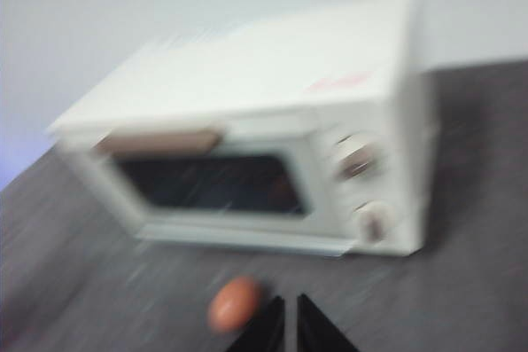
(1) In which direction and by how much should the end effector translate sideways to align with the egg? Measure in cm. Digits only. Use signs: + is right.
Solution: -5.5
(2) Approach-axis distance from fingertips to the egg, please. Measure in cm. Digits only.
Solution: 22.9
